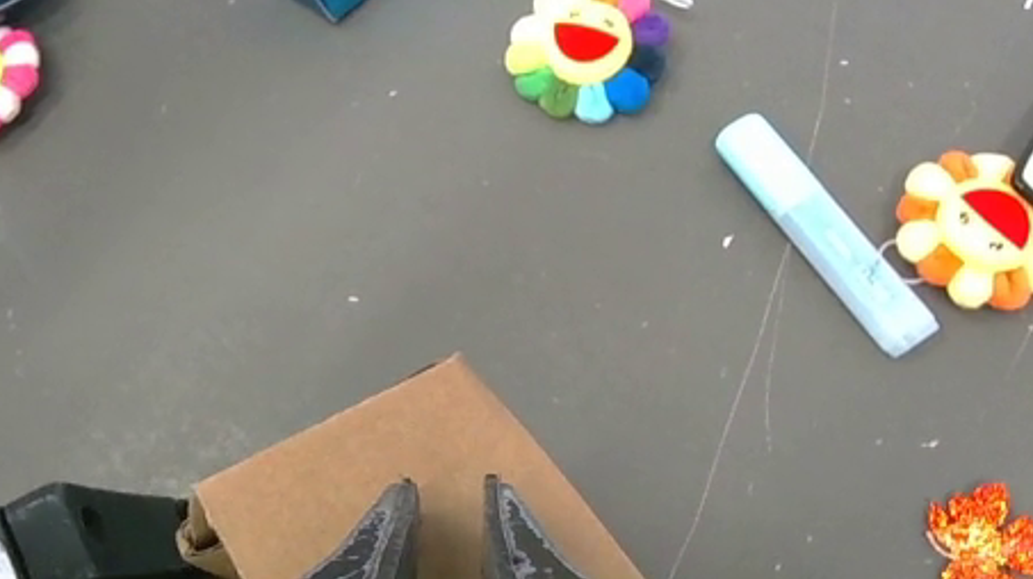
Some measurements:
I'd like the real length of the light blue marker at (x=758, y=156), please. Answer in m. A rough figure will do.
Around 0.12 meters.
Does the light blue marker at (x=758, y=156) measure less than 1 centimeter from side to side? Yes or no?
No.
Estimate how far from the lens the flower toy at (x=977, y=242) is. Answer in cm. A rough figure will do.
Around 34 centimeters.
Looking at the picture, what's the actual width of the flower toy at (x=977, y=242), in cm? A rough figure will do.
Around 7 centimeters.
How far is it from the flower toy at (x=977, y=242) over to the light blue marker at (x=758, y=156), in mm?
Around 90 millimeters.
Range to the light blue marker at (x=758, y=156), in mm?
Around 368 millimeters.
